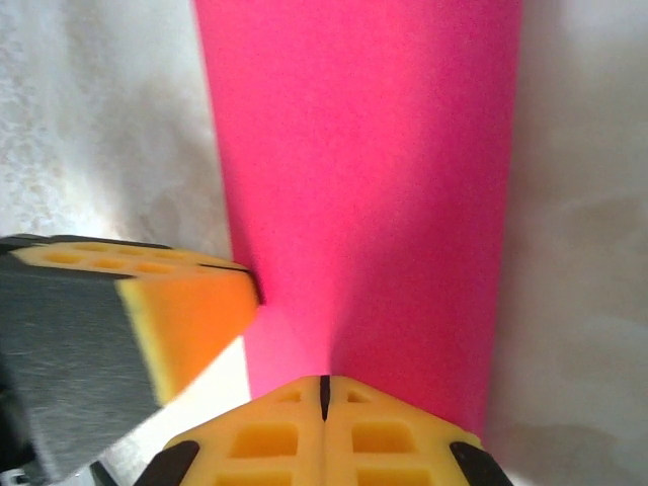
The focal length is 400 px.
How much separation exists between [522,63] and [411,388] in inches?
2.65

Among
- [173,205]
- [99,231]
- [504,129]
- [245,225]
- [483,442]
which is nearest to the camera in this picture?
[504,129]

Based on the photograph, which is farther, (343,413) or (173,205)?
(173,205)

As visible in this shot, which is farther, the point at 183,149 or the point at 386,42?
the point at 183,149

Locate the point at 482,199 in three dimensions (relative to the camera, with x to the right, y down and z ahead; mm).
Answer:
(27, -8, 69)

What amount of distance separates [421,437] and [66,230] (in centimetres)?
29.7

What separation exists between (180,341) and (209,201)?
0.05 metres

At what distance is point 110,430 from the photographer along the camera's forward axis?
0.333ft

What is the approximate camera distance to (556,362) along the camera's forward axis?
0.229 feet

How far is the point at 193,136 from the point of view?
0.13 m

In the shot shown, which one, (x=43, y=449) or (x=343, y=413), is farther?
(x=43, y=449)

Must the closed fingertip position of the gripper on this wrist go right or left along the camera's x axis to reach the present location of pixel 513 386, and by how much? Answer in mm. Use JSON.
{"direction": "right", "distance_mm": 36}

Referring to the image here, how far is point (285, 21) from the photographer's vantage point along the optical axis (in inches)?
3.46

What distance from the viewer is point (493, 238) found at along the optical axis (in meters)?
0.07

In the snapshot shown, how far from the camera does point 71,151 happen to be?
22.4 centimetres

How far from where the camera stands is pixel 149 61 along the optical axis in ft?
0.45

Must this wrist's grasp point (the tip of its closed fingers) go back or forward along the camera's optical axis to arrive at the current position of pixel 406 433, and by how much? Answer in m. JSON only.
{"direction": "back", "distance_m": 0.025}

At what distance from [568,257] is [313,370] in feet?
0.24

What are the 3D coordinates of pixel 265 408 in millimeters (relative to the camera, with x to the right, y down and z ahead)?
(-11, 30, 74)

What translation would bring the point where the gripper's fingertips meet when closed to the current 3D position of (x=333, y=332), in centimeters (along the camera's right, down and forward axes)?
(0.2, -1.3, 1.0)

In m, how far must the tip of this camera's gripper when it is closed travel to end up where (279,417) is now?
0.03

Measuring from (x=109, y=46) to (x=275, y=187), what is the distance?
0.11 metres

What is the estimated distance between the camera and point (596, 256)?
6.1 centimetres

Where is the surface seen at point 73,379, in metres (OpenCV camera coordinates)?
(-0.062, 0.033, 0.097)

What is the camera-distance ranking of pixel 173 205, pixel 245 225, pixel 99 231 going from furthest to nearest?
pixel 99 231 → pixel 173 205 → pixel 245 225

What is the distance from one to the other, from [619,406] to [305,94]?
0.08 meters

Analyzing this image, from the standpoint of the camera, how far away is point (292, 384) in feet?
0.28
